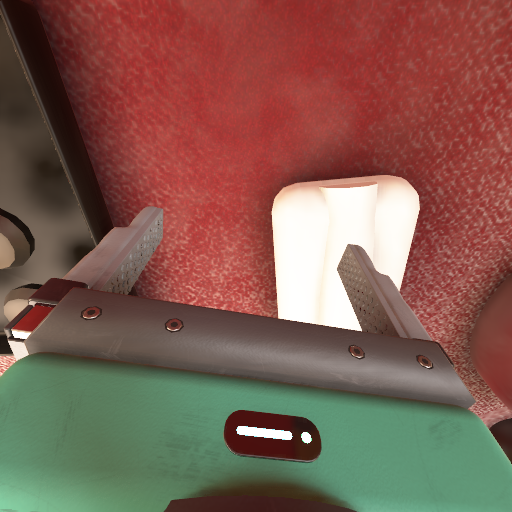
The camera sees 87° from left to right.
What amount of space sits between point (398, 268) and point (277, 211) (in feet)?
0.416

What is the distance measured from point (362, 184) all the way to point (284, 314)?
0.502 feet

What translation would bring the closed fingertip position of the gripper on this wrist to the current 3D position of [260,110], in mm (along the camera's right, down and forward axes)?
(4, -117, 69)

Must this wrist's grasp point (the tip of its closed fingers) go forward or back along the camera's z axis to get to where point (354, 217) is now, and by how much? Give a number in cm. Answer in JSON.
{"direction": "forward", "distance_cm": 5.0}

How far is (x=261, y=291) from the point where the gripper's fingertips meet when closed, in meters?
0.184

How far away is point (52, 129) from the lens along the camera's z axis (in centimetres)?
20.5

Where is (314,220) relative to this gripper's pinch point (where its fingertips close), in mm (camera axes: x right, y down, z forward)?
(49, -20, 60)

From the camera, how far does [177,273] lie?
32.4 cm

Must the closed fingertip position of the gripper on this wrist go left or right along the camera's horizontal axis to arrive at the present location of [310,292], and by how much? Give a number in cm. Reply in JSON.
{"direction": "right", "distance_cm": 5.4}

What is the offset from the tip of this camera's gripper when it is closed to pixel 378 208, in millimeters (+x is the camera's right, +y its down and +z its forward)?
(101, -30, 56)

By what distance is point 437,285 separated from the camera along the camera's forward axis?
0.337 meters

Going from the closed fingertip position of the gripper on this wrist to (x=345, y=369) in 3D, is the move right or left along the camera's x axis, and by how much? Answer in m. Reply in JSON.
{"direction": "right", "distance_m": 0.023}

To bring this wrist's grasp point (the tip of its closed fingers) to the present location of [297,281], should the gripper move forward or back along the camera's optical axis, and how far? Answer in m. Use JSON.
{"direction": "forward", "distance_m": 0.094}

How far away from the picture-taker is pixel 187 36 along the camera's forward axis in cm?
20.7

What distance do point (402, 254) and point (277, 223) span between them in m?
0.118

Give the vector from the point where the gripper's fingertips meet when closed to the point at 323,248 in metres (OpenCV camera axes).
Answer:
(0.060, 0.003, 0.073)

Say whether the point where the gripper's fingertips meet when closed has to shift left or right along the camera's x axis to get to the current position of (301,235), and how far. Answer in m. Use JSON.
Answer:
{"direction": "right", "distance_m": 0.039}

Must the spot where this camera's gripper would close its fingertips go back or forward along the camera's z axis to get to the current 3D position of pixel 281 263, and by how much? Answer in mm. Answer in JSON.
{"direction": "forward", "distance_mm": 94}

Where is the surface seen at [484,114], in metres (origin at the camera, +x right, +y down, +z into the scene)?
(0.201, -0.125, 0.237)

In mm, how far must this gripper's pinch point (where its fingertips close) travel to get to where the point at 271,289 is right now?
182
